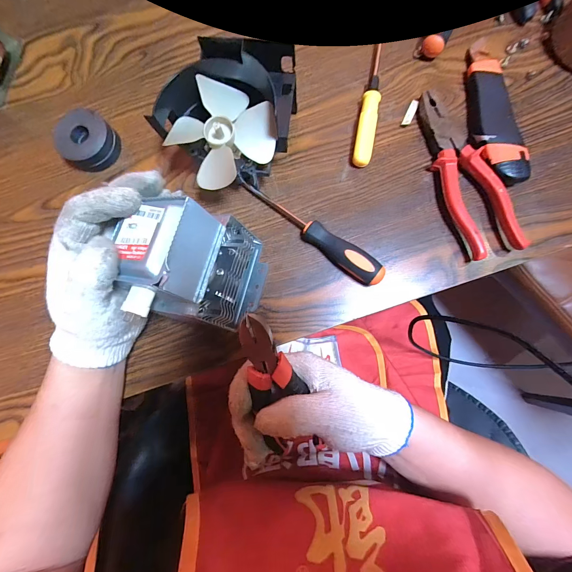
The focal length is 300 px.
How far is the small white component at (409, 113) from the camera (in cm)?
34.8
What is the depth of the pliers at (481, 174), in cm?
32.0
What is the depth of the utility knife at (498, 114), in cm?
33.2
